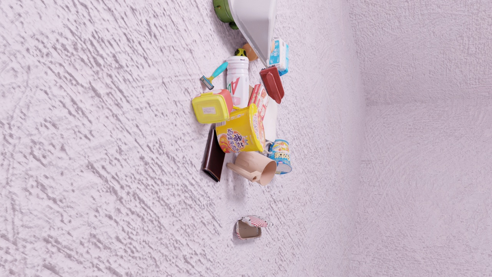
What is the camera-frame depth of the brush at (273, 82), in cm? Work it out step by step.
Edge pixels: (267, 68), (279, 103)
Real span parallel to the image plane ≈ 14.1 cm
Span in pixels = √((279 - 267)² + (103 - 68)²) = 37 px
Focal length ≈ 350 px
Depth = focal length · real span / span in pixels = 350 · 14.1 / 37 = 133.4 cm
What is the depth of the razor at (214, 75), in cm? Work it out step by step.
Edge pixels: (203, 84), (228, 63)
Real span parallel to the image plane ≈ 9.0 cm
Span in pixels = √((228 - 203)² + (84 - 63)²) = 33 px
Depth = focal length · real span / span in pixels = 350 · 9.0 / 33 = 95.5 cm
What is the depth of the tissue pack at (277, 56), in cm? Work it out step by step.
Edge pixels: (280, 38), (280, 75)
Real span parallel to the image plane ≈ 14.3 cm
Span in pixels = 75 - 38 = 37 px
Depth = focal length · real span / span in pixels = 350 · 14.3 / 37 = 135.3 cm
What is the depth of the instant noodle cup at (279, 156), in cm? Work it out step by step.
Edge pixels: (276, 139), (281, 174)
Real span parallel to the image plane ≈ 13.2 cm
Span in pixels = √((281 - 276)² + (174 - 139)²) = 35 px
Depth = focal length · real span / span in pixels = 350 · 13.2 / 35 = 132.0 cm
